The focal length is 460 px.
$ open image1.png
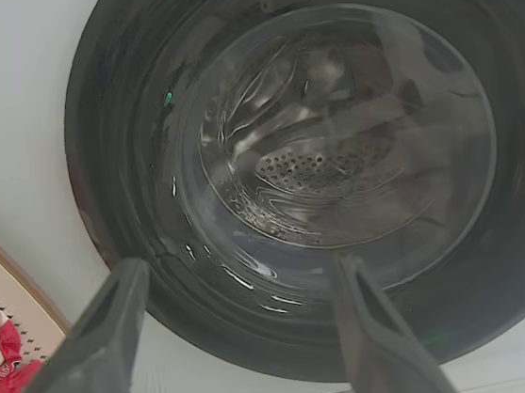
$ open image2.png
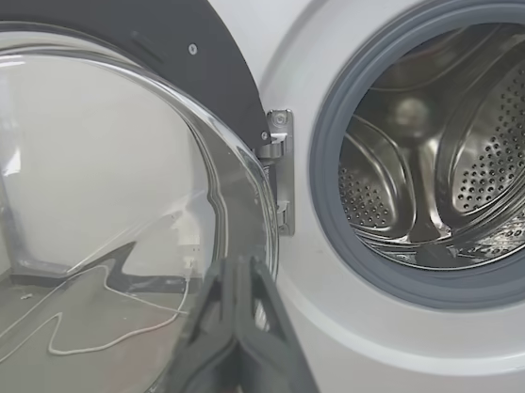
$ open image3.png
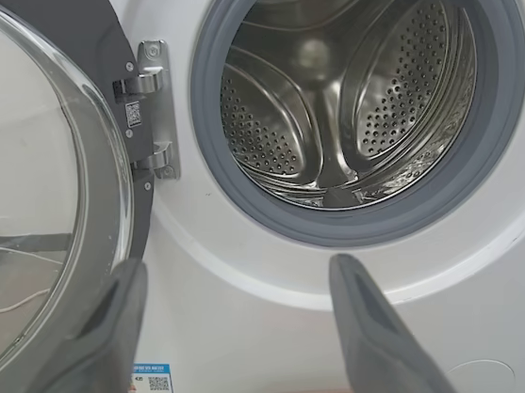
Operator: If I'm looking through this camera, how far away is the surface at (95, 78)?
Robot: Approximately 0.381m
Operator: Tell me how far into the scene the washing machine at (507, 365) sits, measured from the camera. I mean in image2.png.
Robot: Approximately 0.538m
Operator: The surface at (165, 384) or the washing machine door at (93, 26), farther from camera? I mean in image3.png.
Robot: The surface at (165, 384)
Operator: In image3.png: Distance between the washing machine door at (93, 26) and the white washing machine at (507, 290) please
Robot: Approximately 0.533m
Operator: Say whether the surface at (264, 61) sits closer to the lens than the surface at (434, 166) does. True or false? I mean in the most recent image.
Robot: False
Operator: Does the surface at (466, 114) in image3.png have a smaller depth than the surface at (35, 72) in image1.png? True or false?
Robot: False
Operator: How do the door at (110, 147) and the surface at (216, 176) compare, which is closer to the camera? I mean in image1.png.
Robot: The door at (110, 147)
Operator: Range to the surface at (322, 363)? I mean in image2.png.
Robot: Approximately 0.562m
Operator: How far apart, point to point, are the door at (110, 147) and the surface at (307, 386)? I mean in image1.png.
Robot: Approximately 0.401m
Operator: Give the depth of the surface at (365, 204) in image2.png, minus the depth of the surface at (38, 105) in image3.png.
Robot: 0.580m
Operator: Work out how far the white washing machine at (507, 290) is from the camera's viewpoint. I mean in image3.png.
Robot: Approximately 0.557m
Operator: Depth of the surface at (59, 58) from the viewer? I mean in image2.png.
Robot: Approximately 0.264m
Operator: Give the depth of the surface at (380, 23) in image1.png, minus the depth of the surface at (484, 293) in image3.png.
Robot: -0.151m
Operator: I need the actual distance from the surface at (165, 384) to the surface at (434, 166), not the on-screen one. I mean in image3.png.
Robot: Approximately 0.455m
